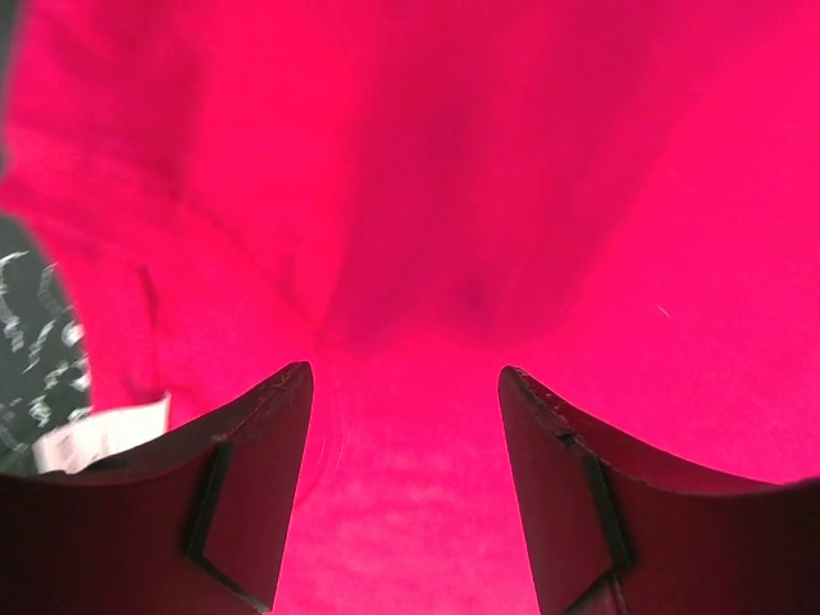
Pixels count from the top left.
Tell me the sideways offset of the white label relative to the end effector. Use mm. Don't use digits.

one hundred four millimetres to the left

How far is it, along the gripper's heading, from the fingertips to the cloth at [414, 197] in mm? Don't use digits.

thirty-three millimetres

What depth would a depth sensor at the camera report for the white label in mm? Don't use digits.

one hundred fifty-four millimetres

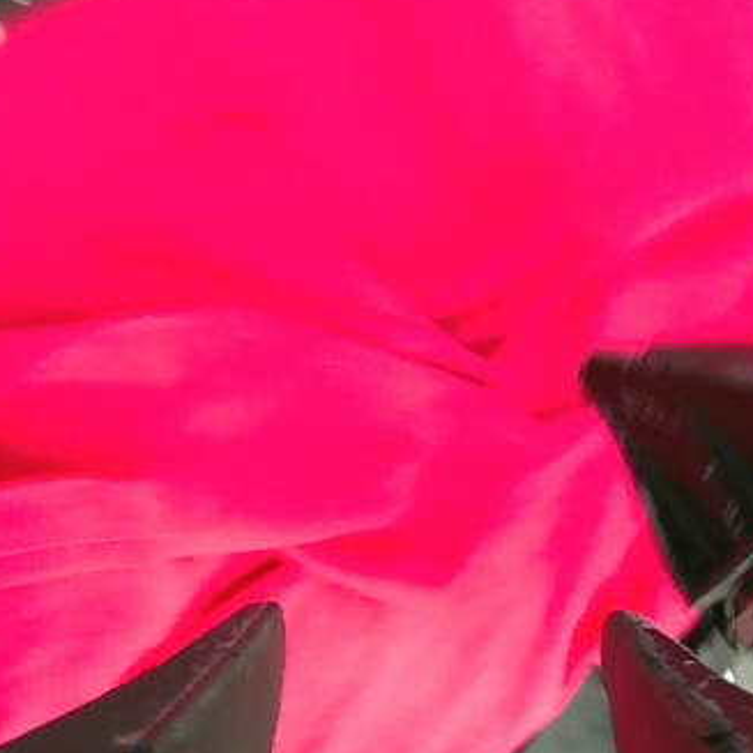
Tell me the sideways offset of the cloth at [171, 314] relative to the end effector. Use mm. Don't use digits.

sixty-six millimetres to the left

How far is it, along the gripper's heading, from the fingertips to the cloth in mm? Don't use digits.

ninety millimetres

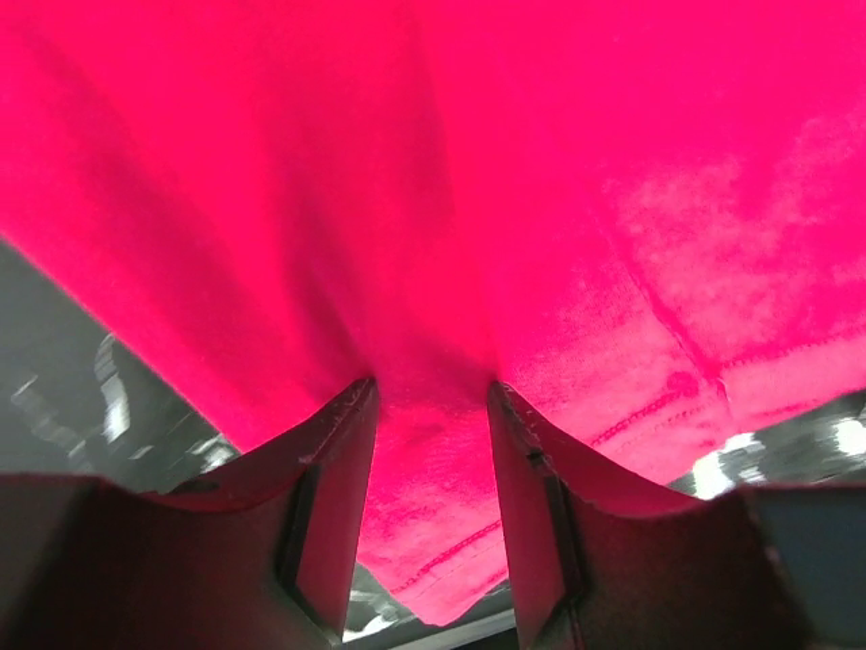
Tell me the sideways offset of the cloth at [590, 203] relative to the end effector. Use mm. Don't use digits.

forty millimetres to the right

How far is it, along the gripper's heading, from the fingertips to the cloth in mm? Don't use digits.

twenty-six millimetres

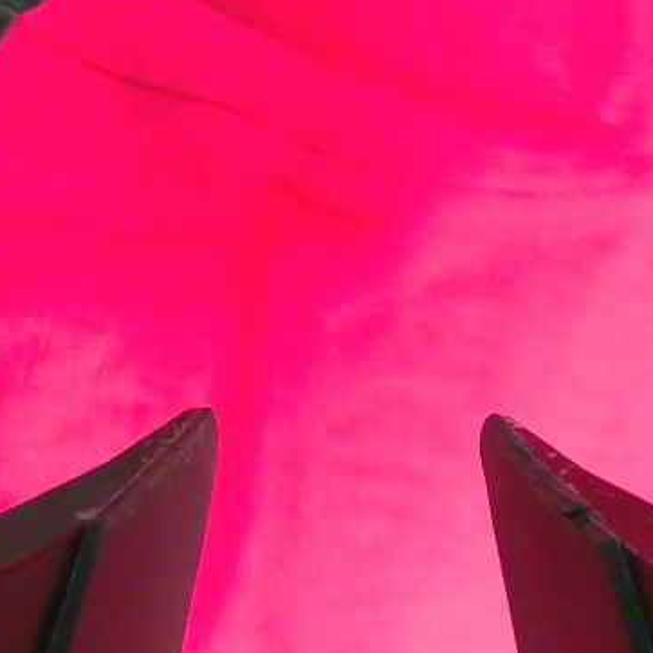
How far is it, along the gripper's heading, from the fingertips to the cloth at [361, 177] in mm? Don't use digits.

sixty-six millimetres

